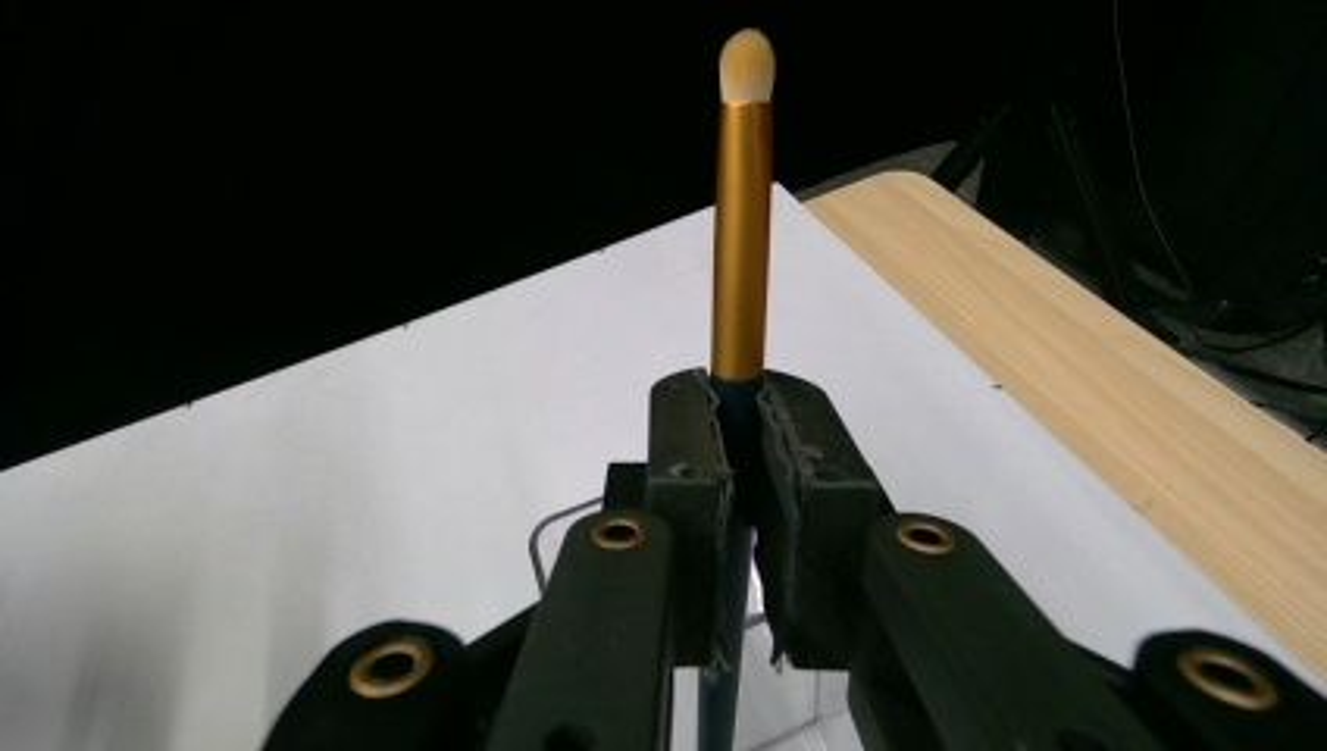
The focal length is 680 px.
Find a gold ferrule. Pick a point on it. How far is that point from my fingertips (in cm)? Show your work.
Where the fingertips would meet: pixel (716, 415), depth ≈ 11.2 cm
Gold ferrule: pixel (743, 117), depth ≈ 8.6 cm
Forward = object depth − fingertip depth = 8.6 − 11.2 = -2.6 cm
Right of the fingertips ≈ 0.1 cm
Down from the fingertips ≈ -3.9 cm
Total distance = √(forward² + right² + down²) = √((-2.6)² + 0.1² + (-3.9)²) = 4.7 cm
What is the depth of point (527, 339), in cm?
37.8
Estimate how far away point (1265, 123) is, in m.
0.969
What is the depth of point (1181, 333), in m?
1.188
